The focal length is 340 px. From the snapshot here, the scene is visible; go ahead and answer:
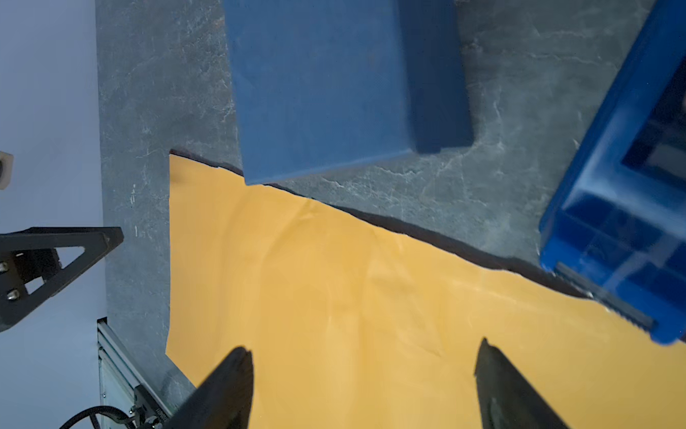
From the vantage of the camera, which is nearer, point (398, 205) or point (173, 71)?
point (398, 205)

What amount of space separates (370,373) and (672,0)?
27.2 centimetres

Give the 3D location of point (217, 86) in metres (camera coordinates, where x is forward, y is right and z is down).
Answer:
(0.373, -0.138, -0.134)

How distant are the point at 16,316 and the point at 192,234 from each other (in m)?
0.182

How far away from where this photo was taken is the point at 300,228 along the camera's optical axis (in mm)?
313

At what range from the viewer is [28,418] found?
0.741 m

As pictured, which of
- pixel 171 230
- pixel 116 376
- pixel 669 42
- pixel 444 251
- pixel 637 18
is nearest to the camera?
pixel 669 42

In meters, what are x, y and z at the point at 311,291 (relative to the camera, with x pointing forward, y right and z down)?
(0.317, -0.027, 0.061)

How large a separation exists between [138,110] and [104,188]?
0.717 feet

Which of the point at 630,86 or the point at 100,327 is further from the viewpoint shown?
the point at 100,327

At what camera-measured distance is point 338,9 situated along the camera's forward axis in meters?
0.156

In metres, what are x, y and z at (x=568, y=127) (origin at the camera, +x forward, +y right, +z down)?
(0.165, 0.116, -0.042)

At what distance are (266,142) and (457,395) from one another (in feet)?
0.643

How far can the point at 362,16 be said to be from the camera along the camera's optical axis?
5.80 inches

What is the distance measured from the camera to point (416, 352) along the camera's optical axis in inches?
9.91

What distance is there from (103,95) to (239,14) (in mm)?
546

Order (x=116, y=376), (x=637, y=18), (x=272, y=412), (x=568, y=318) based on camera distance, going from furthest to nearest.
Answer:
(x=116, y=376) → (x=272, y=412) → (x=568, y=318) → (x=637, y=18)

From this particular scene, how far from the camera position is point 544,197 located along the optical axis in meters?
0.179

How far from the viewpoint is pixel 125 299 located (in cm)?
65.2

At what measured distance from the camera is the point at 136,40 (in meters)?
0.493

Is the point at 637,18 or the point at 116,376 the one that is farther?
the point at 116,376

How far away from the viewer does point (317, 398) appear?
33.3cm

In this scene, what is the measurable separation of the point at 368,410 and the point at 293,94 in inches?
9.36
